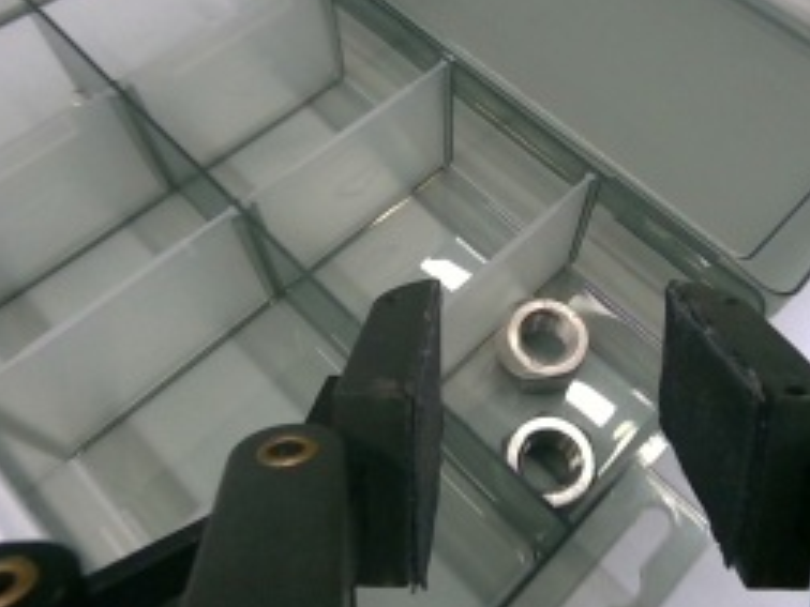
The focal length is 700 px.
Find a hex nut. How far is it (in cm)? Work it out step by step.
Pixel: (544, 335)
Endpoints: (543, 300), (543, 390)
Size in the image = 390 − 300 = 90 px
Real size ≈ 2.3 cm
Distance = focal length × real size / size in the image = 700 × 2.3 / 90 = 17.9 cm
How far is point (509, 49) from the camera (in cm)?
22.6
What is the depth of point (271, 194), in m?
0.156
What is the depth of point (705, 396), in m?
0.087
